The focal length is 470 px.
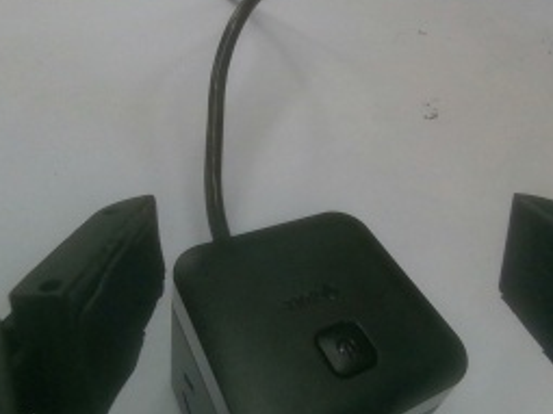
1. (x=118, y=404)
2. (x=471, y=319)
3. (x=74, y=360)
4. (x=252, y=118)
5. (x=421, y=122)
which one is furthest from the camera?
(x=421, y=122)

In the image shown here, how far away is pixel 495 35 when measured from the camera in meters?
0.424

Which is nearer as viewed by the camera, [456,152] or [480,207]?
[480,207]

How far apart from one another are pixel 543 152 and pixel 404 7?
0.683 feet

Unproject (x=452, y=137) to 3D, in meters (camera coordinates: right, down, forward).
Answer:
(0.112, -0.044, 0.295)

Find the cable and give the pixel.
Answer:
[213,109]

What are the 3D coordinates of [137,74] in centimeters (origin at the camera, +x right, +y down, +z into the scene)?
(-8.4, -8.1, 28.5)

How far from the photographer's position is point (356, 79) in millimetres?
326

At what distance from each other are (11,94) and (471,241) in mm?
253

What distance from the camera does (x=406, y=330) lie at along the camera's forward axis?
0.391ft

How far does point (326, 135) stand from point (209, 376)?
190 millimetres

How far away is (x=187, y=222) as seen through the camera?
0.213 meters

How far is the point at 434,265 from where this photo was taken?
0.721ft

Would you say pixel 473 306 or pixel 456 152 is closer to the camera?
pixel 473 306

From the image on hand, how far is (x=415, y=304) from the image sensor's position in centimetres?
12.5

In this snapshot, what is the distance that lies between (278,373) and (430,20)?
1.320 feet

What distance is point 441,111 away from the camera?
314mm

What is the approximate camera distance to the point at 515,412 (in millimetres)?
176
